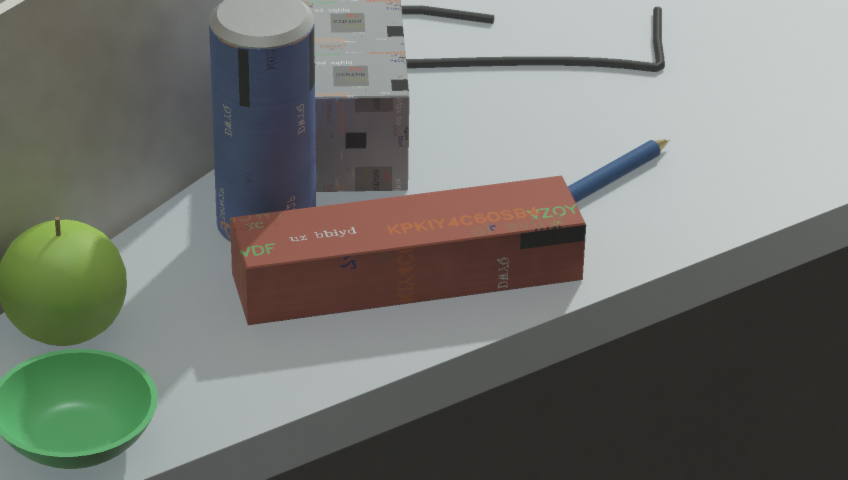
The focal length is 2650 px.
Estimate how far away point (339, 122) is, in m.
1.413
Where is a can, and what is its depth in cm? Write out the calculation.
Pixel: (262, 107)
Edges: (213, 122), (314, 118)
Size in pixels = √((314 − 213)² + (122 − 118)²) = 101 px
Actual size ≈ 5.2 cm
Distance = focal length × actual size / size in pixels = 2650 × 5.2 / 101 = 136.4 cm
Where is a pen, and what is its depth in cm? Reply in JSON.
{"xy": [616, 169], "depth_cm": 144.6}
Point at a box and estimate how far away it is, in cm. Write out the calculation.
Pixel: (360, 96)
Edges: (315, 98), (408, 90)
Size in pixels = √((408 − 315)² + (98 − 90)²) = 93 px
Actual size ≈ 5.0 cm
Distance = focal length × actual size / size in pixels = 2650 × 5.0 / 93 = 142.5 cm
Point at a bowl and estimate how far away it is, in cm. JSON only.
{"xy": [75, 407], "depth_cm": 128.4}
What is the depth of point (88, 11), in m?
1.314
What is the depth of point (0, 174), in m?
1.305
